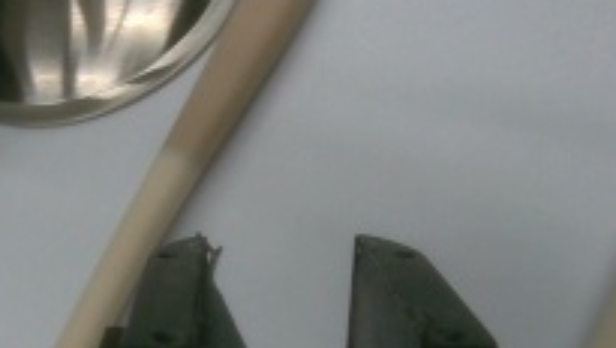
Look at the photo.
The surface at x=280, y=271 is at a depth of 21.1 cm.
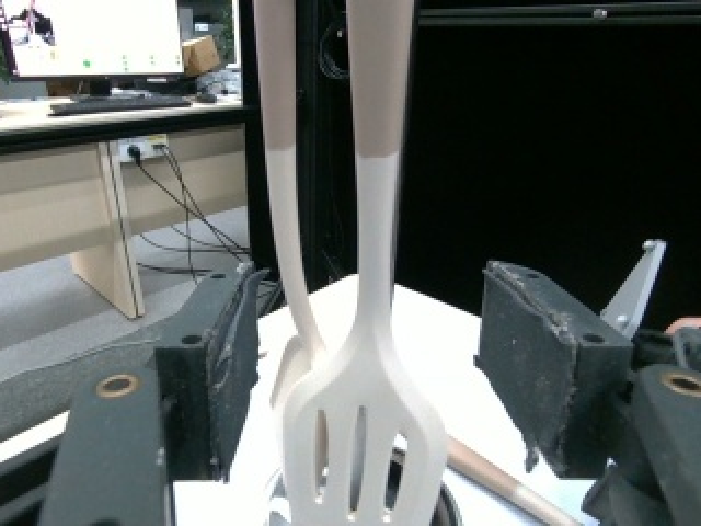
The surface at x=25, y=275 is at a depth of 195.0 cm.
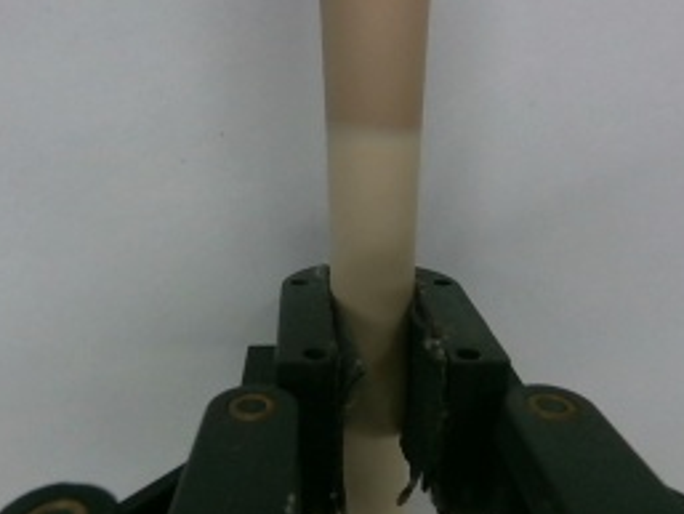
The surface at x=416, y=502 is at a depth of 9.9 cm.
